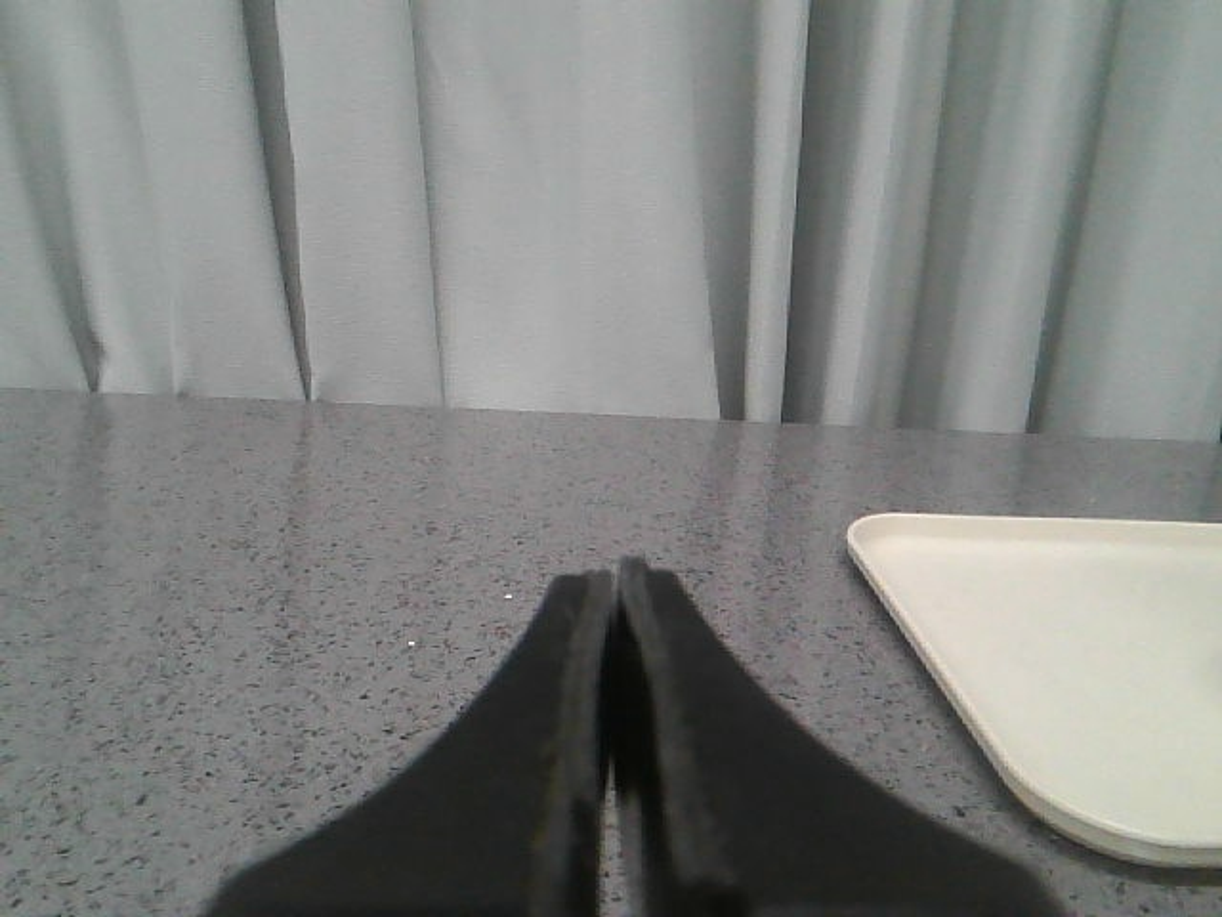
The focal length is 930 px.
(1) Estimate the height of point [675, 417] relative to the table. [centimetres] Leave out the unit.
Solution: 0.0
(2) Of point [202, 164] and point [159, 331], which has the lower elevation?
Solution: point [159, 331]
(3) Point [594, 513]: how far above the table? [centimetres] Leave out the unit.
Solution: 0.0
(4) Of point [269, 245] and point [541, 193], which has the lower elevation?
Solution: point [269, 245]
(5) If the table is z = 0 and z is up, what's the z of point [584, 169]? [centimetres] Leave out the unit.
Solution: 16.1
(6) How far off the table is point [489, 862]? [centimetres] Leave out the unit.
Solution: 13.0
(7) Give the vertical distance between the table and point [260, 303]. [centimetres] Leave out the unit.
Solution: 6.7
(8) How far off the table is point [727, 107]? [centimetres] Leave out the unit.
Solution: 20.4
